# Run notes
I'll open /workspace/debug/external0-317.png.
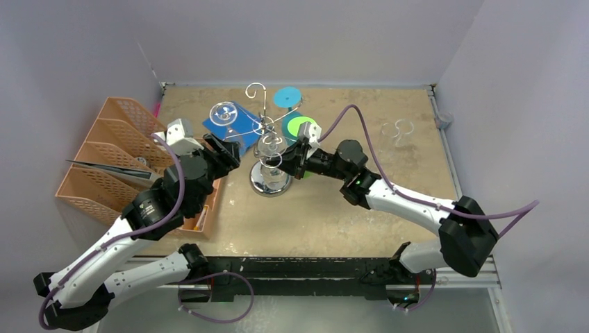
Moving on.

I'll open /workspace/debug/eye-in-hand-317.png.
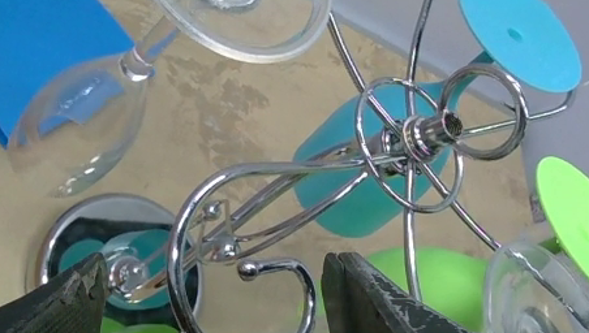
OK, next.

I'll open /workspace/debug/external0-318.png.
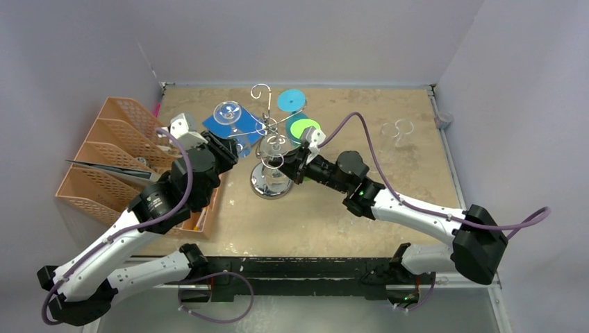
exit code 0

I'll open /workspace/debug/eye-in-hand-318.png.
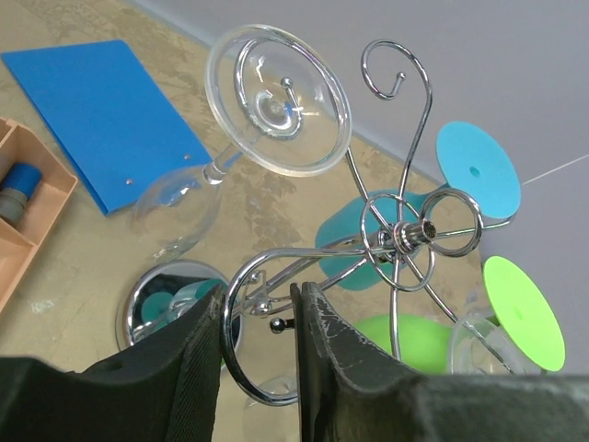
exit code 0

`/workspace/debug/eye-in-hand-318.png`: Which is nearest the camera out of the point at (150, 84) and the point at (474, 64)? point at (150, 84)
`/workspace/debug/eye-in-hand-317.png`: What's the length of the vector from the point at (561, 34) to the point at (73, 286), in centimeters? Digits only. 27.4
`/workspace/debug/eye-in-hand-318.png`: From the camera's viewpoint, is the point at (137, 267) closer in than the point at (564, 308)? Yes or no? yes
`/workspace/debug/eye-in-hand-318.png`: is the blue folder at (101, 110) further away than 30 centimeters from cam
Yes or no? yes
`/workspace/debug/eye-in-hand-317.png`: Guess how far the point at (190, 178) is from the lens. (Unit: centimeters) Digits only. 54.2
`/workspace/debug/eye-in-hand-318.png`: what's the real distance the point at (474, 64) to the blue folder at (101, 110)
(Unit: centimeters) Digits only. 58.7
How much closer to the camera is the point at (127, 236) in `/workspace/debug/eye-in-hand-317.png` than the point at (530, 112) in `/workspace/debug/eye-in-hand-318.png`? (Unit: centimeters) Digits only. 29.1
